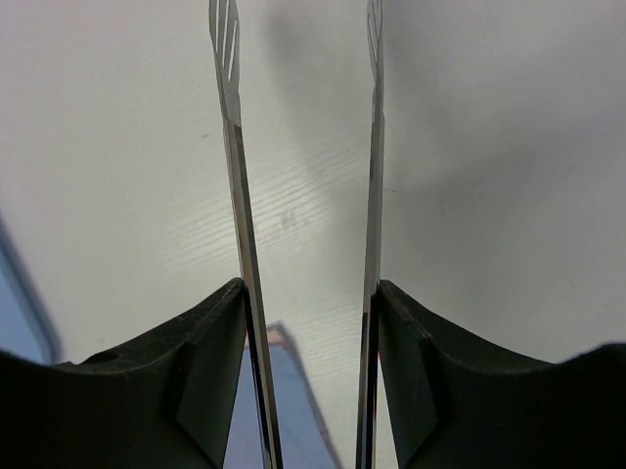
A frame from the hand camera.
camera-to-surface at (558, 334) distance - 22.2 centimeters
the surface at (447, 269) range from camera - 22.7 centimeters
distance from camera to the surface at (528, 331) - 22.4 centimeters
